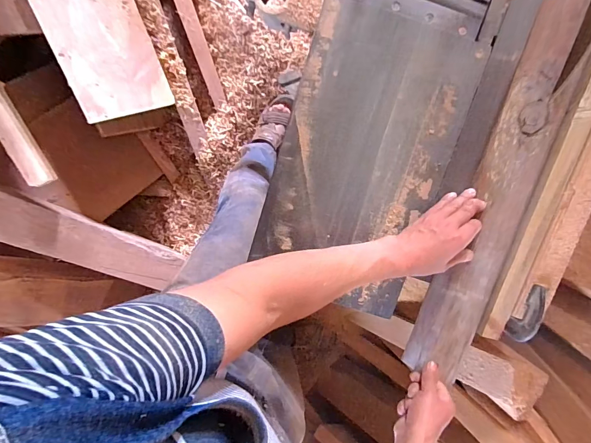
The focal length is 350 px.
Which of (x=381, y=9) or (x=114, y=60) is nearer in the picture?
(x=381, y=9)

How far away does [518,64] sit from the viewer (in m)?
0.518

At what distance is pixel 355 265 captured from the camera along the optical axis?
41.5 cm

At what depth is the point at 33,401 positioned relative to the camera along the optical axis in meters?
0.158

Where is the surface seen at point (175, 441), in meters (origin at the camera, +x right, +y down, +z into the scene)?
(-0.081, 0.152, 0.243)

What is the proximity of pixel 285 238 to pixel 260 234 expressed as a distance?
4.2 centimetres

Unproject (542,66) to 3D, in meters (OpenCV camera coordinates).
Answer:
(0.368, -0.229, 0.504)

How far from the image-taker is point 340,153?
0.565m

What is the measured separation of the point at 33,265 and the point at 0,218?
0.520ft

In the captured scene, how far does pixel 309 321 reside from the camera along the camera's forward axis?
4.006 ft

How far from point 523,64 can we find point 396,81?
19.0 cm

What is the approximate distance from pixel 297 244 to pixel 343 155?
0.161m

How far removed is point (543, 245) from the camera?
51.2 centimetres

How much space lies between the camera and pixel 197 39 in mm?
1025

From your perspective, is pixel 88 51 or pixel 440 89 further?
pixel 88 51

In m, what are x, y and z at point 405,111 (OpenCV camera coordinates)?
(0.176, -0.171, 0.550)

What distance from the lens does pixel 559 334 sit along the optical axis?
2.133 ft

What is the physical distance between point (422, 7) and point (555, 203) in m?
0.357

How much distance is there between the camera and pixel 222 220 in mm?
675

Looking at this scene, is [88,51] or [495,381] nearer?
[495,381]

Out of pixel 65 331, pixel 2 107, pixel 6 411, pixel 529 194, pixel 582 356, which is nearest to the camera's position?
pixel 6 411

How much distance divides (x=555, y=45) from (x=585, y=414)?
0.651m

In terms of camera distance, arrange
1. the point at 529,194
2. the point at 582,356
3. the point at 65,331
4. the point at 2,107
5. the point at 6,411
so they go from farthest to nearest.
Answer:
1. the point at 2,107
2. the point at 582,356
3. the point at 529,194
4. the point at 65,331
5. the point at 6,411
